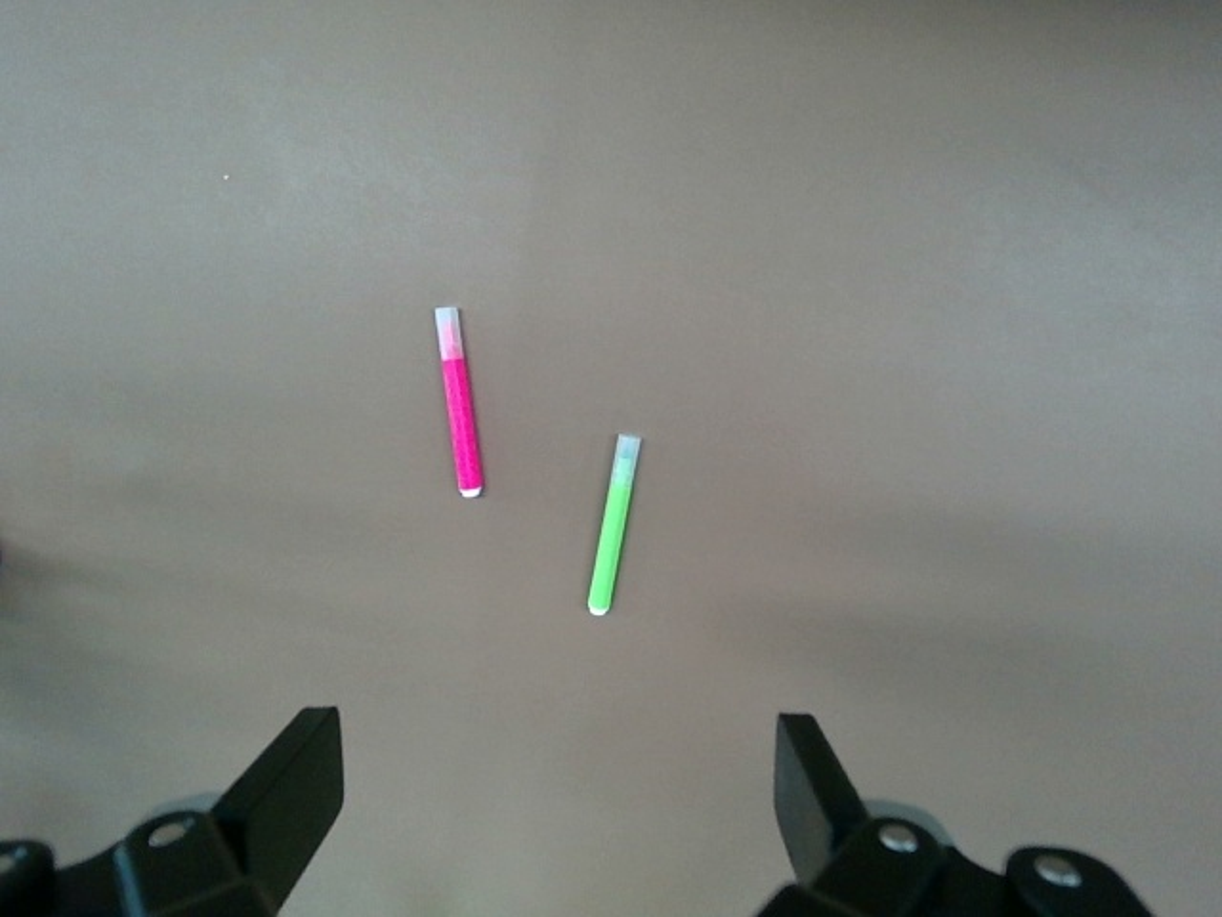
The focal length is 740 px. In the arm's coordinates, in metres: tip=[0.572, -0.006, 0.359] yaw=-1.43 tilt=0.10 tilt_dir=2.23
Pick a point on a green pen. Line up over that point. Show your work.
Green pen: pixel (631, 444)
Where the gripper would land: (639, 462)
Gap right in the image ≈ -0.005 m
Gap up in the image ≈ 0.013 m
Image right, in the arm's axes = (cos(yaw), sin(yaw)) = (cos(-1.43), sin(-1.43)) = (0.140, -0.990)
Image up, in the arm's axes = (-sin(yaw), cos(yaw)) = (0.990, 0.140)
Move = gap right · image right + gap up · image up = -0.005 · (0.140, -0.990) + 0.013 · (0.990, 0.140) = (0.012, 0.007) m
New position = tip + move = (0.572, -0.006) + (0.012, 0.007) = (0.584, 0.001) m
Distance to move = √(0.012² + 0.007²) = 0.014 m
Lined up before the move (within 0.02 m)? 0.014 < 0.02, so yes
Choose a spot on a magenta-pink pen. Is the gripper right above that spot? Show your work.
Magenta-pink pen: pixel (464, 444)
Where the gripper would land: (639, 462)
Gap right in the image ≈ -0.121 m
Gap up in the image ≈ 0.014 m
Image right, in the arm's axes = (cos(yaw), sin(yaw)) = (cos(-1.43), sin(-1.43)) = (0.140, -0.990)
Image up, in the arm's axes = (-sin(yaw), cos(yaw)) = (0.990, 0.140)
Move = gap right · image right + gap up · image up = -0.121 · (0.140, -0.990) + 0.014 · (0.990, 0.140) = (-0.003, 0.122) m
New position = tip + move = (0.572, -0.006) + (-0.003, 0.122) = (0.569, 0.116) m
Distance to move = √((-0.003)² + 0.122²) = 0.122 m
Lined up (within 0.02 m)? 0.122 ≥ 0.02, so no
